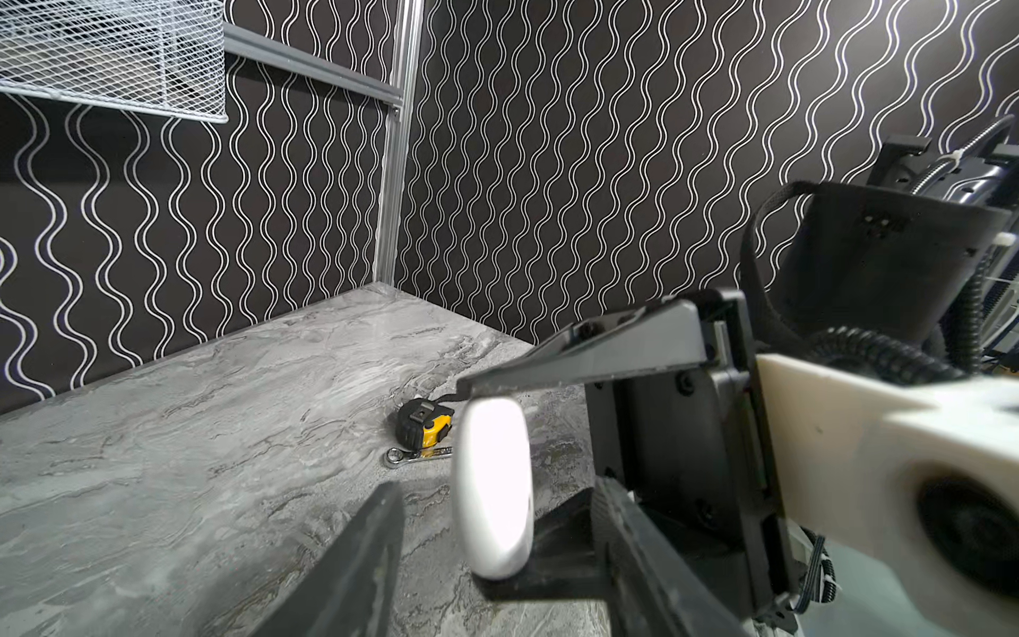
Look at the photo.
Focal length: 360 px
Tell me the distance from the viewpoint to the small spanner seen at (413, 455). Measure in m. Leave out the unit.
0.436

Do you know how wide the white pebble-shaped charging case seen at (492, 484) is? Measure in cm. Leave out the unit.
2.4

